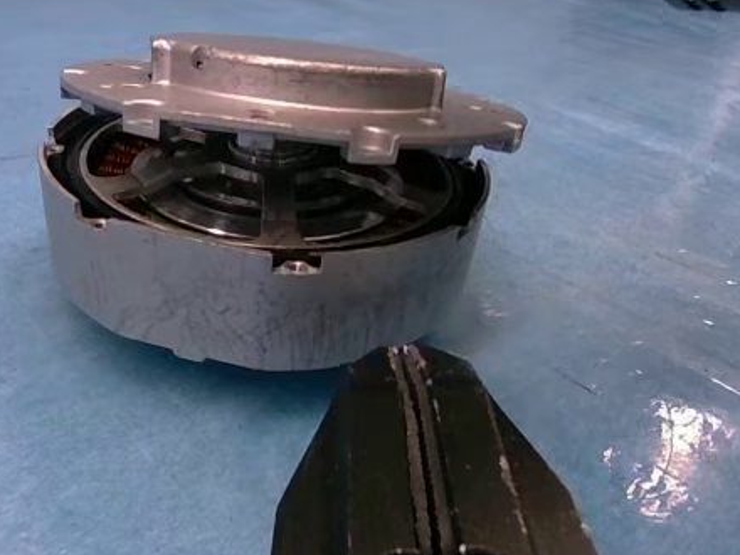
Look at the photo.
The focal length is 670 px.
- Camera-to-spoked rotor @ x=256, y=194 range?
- Approximately 12.6 cm.
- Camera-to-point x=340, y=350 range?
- Approximately 11.7 cm.
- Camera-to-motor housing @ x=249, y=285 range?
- Approximately 10.7 cm.
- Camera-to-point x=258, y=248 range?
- Approximately 10.6 cm.
